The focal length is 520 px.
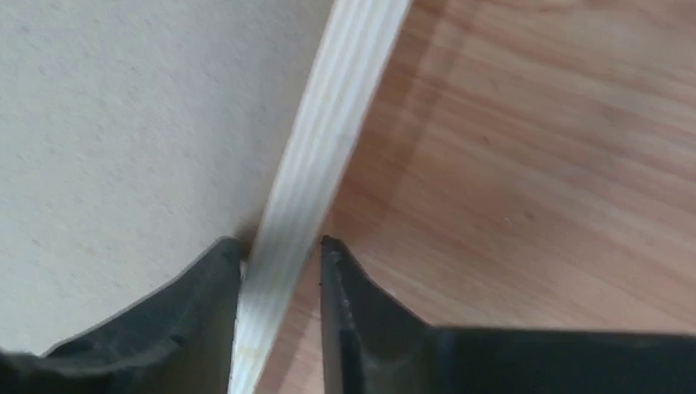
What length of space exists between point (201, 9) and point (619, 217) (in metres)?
0.118

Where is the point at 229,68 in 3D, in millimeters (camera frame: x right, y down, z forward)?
(-32, -34, 134)

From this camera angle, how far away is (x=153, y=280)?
167mm

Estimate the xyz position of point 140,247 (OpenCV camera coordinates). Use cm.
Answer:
(-6.8, 1.6, 16.2)

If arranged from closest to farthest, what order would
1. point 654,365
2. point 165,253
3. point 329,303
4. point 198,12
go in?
point 654,365, point 329,303, point 198,12, point 165,253

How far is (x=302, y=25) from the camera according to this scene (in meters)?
0.127

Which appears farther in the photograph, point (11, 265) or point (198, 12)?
point (11, 265)

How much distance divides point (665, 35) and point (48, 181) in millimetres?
173

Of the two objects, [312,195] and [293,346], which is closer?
[312,195]

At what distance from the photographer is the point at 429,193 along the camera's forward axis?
0.470 ft

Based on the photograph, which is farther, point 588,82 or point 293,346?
point 293,346

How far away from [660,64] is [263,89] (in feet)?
0.305

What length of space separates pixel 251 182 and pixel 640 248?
0.104 m

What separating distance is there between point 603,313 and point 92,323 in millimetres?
167

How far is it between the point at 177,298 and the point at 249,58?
0.067 metres

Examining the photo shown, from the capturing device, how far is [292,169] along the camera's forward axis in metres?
0.139

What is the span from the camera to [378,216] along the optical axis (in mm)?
148

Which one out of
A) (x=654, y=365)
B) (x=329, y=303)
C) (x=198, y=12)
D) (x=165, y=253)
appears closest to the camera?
(x=654, y=365)

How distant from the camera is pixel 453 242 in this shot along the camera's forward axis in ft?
0.485

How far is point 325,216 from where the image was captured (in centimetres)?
14.4

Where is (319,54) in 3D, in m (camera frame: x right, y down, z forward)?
(-0.007, -0.035, 0.128)

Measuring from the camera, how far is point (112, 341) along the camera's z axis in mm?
72

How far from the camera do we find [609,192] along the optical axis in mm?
135
